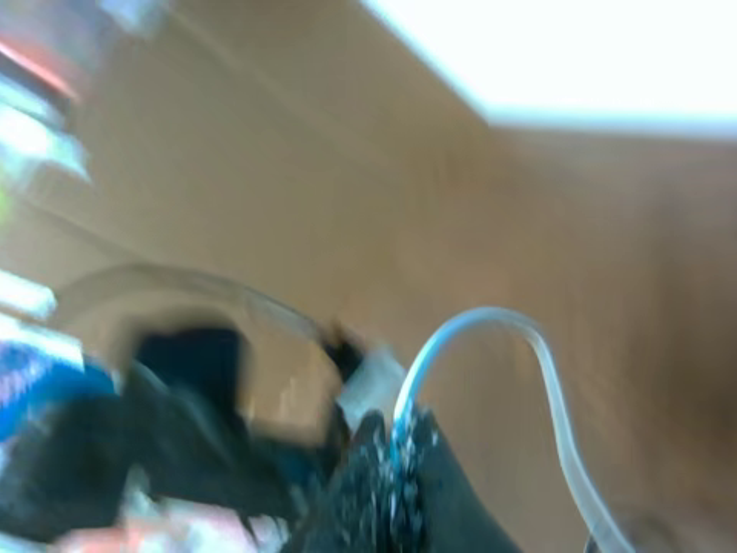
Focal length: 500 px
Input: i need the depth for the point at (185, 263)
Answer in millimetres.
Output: 925
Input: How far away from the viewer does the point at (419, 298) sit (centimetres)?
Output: 84.0
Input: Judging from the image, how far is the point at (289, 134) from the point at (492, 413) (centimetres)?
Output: 59.4
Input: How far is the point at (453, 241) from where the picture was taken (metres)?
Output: 0.837
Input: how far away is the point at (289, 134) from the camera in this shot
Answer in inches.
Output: 35.3
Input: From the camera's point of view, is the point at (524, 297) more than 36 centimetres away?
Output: yes
